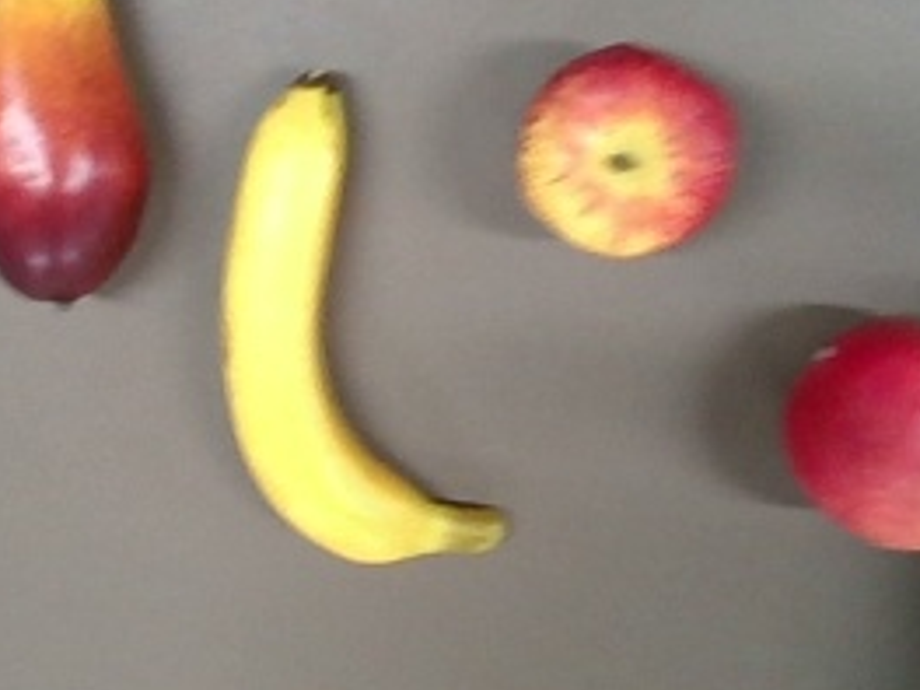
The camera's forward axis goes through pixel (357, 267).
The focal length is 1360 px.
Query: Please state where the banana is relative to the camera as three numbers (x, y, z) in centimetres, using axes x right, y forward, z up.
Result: (-2.3, 49.5, -2.6)
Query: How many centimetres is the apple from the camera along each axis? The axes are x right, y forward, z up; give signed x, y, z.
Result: (8.8, 44.0, 3.8)
